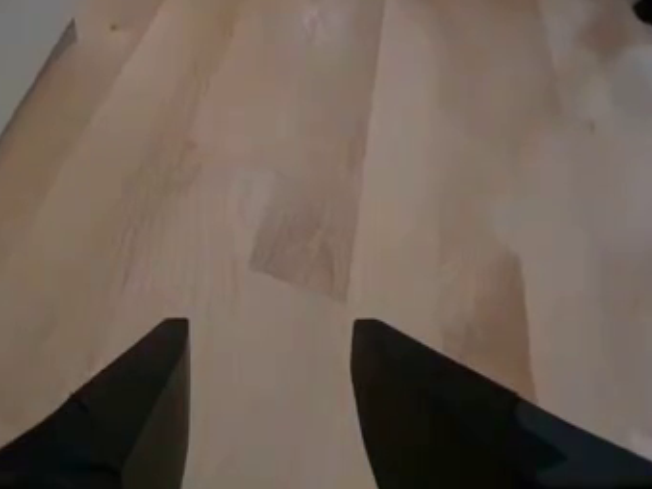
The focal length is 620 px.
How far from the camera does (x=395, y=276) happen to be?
27.0cm

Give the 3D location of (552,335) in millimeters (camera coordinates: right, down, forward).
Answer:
(97, 40, 290)

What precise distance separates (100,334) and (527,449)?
15.6cm

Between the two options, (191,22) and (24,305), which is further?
(191,22)

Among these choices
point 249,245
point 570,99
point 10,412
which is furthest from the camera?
point 570,99

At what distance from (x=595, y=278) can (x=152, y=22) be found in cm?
25.5

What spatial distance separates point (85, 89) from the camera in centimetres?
25.8

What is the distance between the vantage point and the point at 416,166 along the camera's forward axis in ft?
1.07

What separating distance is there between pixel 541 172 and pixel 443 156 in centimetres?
6.6

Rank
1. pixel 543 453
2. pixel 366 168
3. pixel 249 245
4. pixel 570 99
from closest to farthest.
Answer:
pixel 543 453, pixel 249 245, pixel 366 168, pixel 570 99

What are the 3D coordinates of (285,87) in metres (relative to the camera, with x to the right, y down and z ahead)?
(-0.021, -0.081, 0.321)

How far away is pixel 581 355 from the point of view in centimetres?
29.0

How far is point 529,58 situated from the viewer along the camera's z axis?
45.4 cm

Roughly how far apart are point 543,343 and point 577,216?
101mm

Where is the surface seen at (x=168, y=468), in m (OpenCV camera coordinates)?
(-0.021, 0.030, 0.082)

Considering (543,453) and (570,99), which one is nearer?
(543,453)

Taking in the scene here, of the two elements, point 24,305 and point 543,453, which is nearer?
point 543,453

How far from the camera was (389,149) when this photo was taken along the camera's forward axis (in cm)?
32.5

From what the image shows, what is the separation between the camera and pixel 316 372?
0.22 metres

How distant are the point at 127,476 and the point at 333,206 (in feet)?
0.74

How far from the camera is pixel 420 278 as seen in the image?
276 mm

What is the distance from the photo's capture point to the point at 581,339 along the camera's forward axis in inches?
11.67

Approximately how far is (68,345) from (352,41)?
26.3 centimetres
